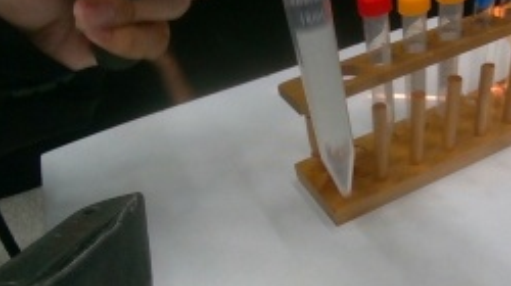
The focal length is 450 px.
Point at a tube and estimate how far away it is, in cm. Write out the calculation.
Pixel: (319, 66)
Opposite edges: (301, 72), (340, 66)
Size in pixels = √((340 − 301)² + (72 − 66)²) = 39 px
True size ≈ 1.5 cm
Depth = focal length × true size / size in pixels = 450 × 1.5 / 39 = 17.3 cm
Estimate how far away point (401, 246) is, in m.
0.29
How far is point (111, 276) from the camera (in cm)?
7.8
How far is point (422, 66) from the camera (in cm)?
31.0
